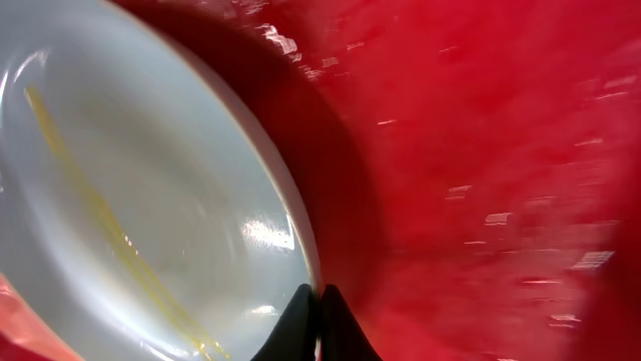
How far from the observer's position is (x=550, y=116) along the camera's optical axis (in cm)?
7.6

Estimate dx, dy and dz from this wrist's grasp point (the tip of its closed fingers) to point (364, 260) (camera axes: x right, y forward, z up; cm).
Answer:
(1.5, 1.1, 0.8)

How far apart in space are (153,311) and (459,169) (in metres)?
0.125

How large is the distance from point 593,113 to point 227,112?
0.091 m

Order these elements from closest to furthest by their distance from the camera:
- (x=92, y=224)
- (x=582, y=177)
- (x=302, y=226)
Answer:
1. (x=582, y=177)
2. (x=302, y=226)
3. (x=92, y=224)

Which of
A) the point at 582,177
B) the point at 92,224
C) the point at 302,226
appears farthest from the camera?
the point at 92,224

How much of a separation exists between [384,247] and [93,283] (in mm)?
122

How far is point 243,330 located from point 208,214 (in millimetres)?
45

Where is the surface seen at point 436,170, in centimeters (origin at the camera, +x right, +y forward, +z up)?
(3.3, 9.0, 0.2)

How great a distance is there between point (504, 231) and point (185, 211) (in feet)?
0.329

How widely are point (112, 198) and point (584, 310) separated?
158mm

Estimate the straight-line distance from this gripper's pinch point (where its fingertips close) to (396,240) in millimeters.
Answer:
30

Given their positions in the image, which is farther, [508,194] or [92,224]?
[92,224]

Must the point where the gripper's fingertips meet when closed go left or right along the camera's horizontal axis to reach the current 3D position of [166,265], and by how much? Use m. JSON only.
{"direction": "left", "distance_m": 0.057}

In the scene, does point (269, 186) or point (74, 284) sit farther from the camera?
point (74, 284)

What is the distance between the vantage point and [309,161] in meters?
0.099

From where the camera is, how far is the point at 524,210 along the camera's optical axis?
0.282 ft

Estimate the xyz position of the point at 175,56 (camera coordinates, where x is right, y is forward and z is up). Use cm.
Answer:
(-4.2, 9.5, 3.6)

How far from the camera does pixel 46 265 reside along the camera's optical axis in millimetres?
137

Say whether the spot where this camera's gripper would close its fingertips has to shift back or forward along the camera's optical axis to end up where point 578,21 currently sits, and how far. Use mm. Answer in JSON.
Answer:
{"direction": "back", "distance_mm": 27}

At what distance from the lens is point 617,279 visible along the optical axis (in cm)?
8.5

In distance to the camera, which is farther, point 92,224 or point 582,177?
point 92,224

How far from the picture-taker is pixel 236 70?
3.74 inches

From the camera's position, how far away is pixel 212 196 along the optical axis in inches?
4.19

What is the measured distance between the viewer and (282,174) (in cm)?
9.9

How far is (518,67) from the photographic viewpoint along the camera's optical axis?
0.244 ft

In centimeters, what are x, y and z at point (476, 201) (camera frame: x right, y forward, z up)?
(4.4, 8.9, -0.6)
